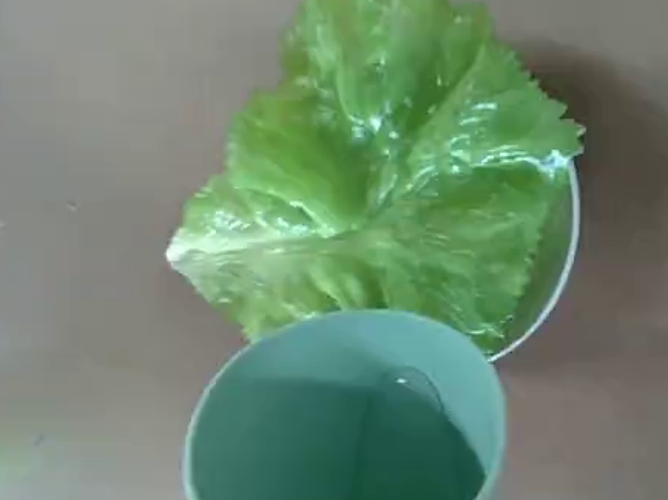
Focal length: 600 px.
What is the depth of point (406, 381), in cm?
15.6
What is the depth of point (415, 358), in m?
0.150
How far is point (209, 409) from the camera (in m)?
0.133
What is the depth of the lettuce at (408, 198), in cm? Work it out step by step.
Real span ≈ 12.3 cm
Endpoints: (247, 105), (562, 287)
Span in pixels = √((562 - 247)² + (287 - 105)²) = 364 px
Distance from the camera = focal length × real span / span in pixels = 600 × 12.3 / 364 = 20.3 cm
